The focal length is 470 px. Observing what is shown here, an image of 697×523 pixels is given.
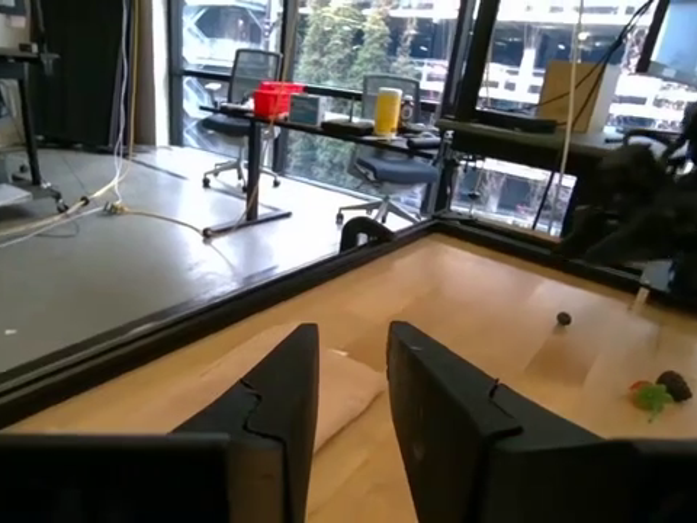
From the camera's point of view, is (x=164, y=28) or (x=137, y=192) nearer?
(x=137, y=192)

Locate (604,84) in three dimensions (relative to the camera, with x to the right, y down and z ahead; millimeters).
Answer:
(568, -394, 1090)

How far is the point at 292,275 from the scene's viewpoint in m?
0.541

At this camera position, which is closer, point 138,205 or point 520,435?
point 520,435

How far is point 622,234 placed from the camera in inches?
20.33

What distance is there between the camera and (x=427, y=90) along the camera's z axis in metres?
3.452

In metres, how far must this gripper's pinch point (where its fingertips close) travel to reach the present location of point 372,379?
0.289

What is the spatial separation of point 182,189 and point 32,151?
1.052m

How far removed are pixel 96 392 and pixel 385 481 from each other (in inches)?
8.68

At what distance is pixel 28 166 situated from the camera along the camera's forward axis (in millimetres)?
3202

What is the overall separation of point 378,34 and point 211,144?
1931 millimetres

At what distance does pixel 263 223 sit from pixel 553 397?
2906 mm

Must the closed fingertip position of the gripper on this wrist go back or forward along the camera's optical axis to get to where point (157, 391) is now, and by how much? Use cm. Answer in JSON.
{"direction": "forward", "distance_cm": 24.0}

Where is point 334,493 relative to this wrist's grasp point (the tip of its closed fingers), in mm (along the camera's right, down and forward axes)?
(-11, 126, 183)

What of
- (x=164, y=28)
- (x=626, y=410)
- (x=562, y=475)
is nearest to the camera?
(x=562, y=475)

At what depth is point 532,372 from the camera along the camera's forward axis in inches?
18.03

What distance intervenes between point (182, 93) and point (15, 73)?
188.1 centimetres

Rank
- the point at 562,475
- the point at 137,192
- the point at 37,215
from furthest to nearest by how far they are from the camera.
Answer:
the point at 137,192, the point at 37,215, the point at 562,475

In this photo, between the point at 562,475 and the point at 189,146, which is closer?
the point at 562,475

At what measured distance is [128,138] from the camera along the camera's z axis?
424.5 cm

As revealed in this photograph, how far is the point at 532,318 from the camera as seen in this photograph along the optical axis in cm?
56.4

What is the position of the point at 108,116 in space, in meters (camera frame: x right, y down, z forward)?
(-2.129, -1.279, 3.991)

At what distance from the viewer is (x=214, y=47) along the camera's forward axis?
423.4 centimetres

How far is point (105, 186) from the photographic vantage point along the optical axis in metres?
3.437

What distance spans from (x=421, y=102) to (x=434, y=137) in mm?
1374

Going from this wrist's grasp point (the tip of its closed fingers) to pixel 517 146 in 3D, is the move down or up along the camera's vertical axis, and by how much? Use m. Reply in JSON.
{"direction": "up", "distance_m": 0.272}

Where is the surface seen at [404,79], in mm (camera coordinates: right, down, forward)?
(365, -1218, 3183)
